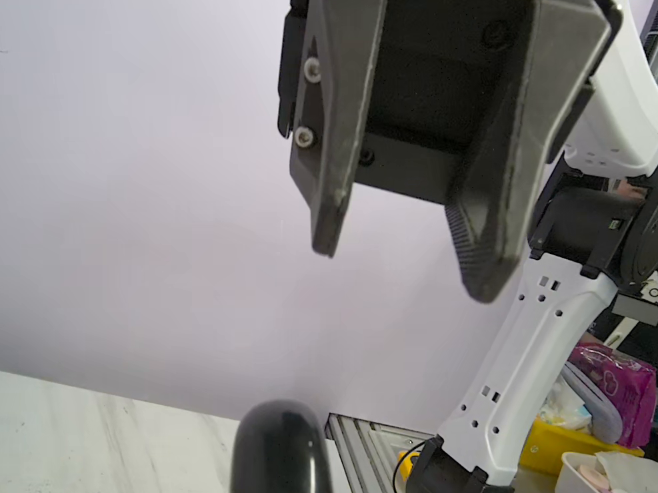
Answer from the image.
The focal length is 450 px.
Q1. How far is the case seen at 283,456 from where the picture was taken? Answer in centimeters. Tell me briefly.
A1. About 8.5 cm.

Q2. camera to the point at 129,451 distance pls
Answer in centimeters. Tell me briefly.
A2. 49.7 cm.

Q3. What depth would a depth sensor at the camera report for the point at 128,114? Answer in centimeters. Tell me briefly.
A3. The camera is 60.7 cm from the point at 128,114.

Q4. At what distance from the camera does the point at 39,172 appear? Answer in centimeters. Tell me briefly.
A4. That's 59.3 cm.

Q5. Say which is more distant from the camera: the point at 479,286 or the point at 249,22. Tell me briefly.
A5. The point at 249,22 is further away.

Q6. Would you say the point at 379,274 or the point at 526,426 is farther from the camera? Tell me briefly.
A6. The point at 379,274 sits farther back.

